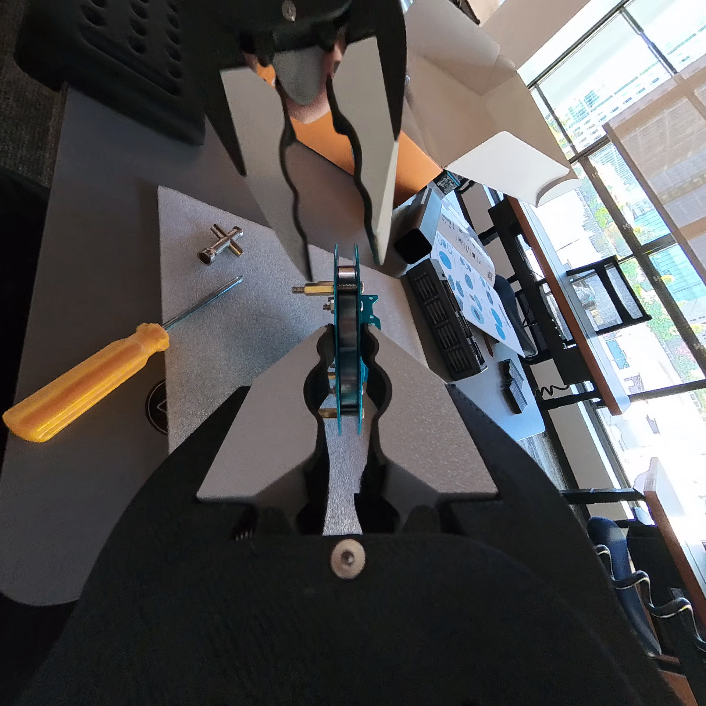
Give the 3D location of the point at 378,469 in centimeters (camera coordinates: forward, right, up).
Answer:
(7.2, 0.6, -2.8)

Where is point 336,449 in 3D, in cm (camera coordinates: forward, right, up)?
(22.4, -1.2, -7.3)

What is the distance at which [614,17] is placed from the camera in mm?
2980

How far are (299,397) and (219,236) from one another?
0.600 ft

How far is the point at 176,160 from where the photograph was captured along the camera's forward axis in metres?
0.224

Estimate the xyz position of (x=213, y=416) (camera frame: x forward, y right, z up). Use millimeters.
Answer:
(84, -40, -18)

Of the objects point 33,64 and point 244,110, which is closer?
point 244,110

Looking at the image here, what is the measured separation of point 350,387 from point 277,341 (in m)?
0.094

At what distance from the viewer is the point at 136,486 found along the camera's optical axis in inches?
5.51

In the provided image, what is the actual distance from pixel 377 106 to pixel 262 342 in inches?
6.04

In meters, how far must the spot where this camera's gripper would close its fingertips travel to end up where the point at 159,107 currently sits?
0.219

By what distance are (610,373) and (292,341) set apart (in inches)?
63.98

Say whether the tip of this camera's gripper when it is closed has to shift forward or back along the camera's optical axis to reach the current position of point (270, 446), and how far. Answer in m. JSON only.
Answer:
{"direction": "back", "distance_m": 0.078}

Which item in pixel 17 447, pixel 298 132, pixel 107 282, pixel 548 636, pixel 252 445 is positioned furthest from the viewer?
pixel 298 132

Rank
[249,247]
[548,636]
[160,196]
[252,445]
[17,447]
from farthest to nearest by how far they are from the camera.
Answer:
[249,247] → [160,196] → [17,447] → [252,445] → [548,636]

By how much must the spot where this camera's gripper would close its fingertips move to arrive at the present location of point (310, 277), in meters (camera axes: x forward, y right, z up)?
(0.032, -0.025, 0.034)

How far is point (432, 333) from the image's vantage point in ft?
1.362

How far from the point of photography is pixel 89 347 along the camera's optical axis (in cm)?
14.7

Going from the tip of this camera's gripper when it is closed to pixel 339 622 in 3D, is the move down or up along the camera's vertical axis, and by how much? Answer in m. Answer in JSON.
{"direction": "down", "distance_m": 0.053}

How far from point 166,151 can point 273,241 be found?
0.312 ft

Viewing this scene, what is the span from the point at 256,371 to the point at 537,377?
3.440 metres

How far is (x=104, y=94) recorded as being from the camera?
0.637 ft

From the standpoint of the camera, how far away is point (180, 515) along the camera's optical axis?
6.0cm

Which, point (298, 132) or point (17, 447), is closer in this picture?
point (17, 447)

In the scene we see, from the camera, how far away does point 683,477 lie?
2.463m

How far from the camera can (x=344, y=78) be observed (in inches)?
5.47

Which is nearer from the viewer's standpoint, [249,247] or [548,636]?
[548,636]
